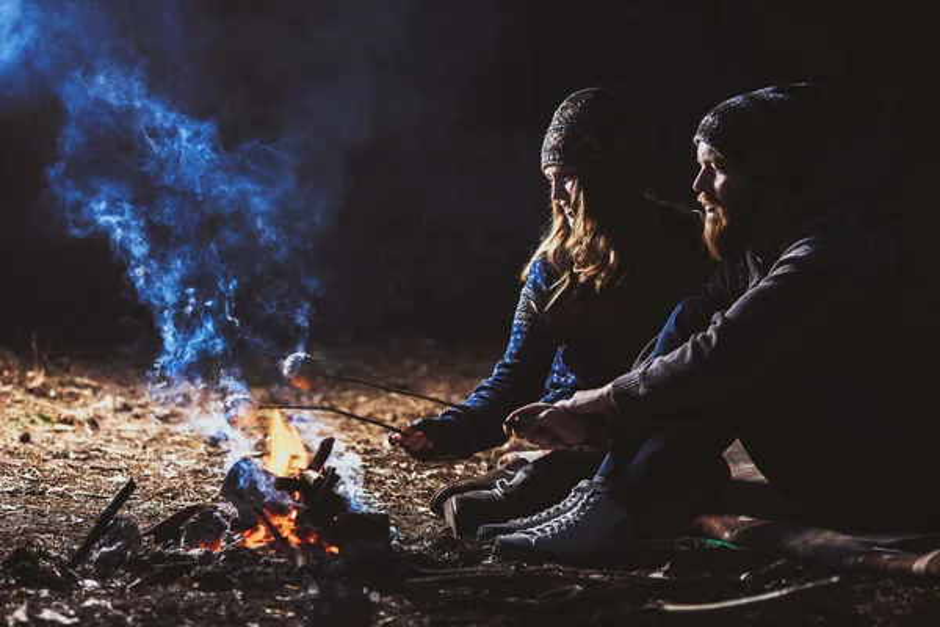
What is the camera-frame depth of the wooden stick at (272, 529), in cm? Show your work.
Edge pixels: (253, 507), (291, 551)
Real span across the line of sight ≈ 20.1 cm
Apparent span = √((291 - 253)² + (551 - 507)²) = 58 px
Focal length ≈ 1000 px
Distance from the camera = focal length · real span / apparent span = 1000 · 20.1 / 58 = 346.6 cm
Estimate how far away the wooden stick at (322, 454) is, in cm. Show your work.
Edge pixels: (332, 436), (313, 470)
Real span across the line of sight ≈ 15.7 cm
Apparent span = √((332 - 313)² + (470 - 436)²) = 39 px
Distance from the camera = focal length · real span / apparent span = 1000 · 15.7 / 39 = 402.6 cm
